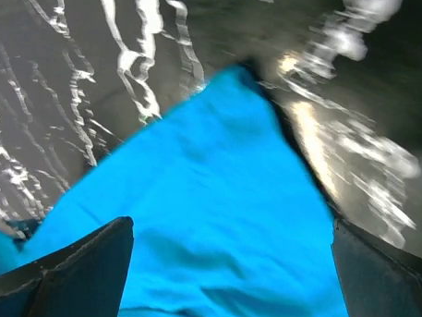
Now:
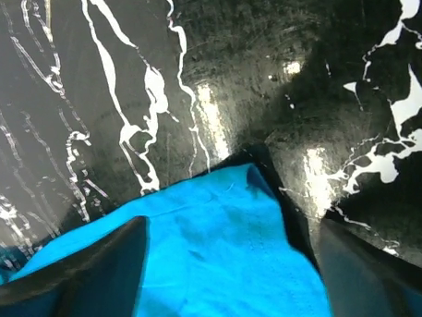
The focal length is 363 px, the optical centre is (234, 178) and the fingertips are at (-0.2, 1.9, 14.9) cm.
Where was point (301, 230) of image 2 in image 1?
[291, 126]
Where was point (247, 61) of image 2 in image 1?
out of view
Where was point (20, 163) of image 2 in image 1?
[30, 117]
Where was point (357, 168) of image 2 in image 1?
[332, 51]
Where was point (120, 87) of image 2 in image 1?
[119, 15]
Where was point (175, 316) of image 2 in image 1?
[180, 247]
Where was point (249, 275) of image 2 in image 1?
[248, 187]
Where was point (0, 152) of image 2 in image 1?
[10, 110]
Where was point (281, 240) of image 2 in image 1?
[276, 142]
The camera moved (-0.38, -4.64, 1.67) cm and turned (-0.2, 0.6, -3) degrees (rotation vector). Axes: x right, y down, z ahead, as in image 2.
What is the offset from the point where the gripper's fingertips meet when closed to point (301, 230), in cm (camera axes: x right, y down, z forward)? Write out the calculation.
Match in image 1: (291, 126)
Lens distortion: small
With the camera's turn undone = (291, 126) rotated by (0.2, -0.6, 3) degrees = (290, 128)
Shift in y = 128 - 230 = -102 px
Pixels from centre = 128 - 178 = -50 px
Depth = (focal length × move down - pixels from centre × move ahead) / shift = (363 × (-4.64) - (-50) × 1.67) / (-102) = (-1684.32 - (-83.5)) / (-102) = -1600.82 / (-102) = 15.7 cm
Right of the camera = (x - centre x) × depth / focal length = (301 - 234) × 15.7 / 363 = 2.9 cm
Down from the camera = (y - centre y) × depth / focal length = (230 - 178) × 15.7 / 363 = 2.2 cm
From the fingertips = (right, down, depth) - fingertips = (2.9, 2.2, 15.7) - (-0.2, 1.9, 14.9) = (3.1, 0.3, 0.8) cm
Between the fingers? maybe
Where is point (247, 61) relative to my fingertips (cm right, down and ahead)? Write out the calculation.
Match in image 1: out of view, so can't triangulate
Depth ≈ 13.0 cm
Right of the camera = (x - centre x) × depth / focal length = (247 - 234) × 13.0 / 363 = 0.5 cm
Down from the camera = (y - centre y) × depth / focal length = (61 - 178) × 13.0 / 363 = -4.2 cm
From the fingertips = (right, down, depth) - fingertips = (0.5, -4.2, 13.0) - (-0.2, 1.9, 14.9) = (0.7, -6.1, -1.9) cm
Between the fingers? no
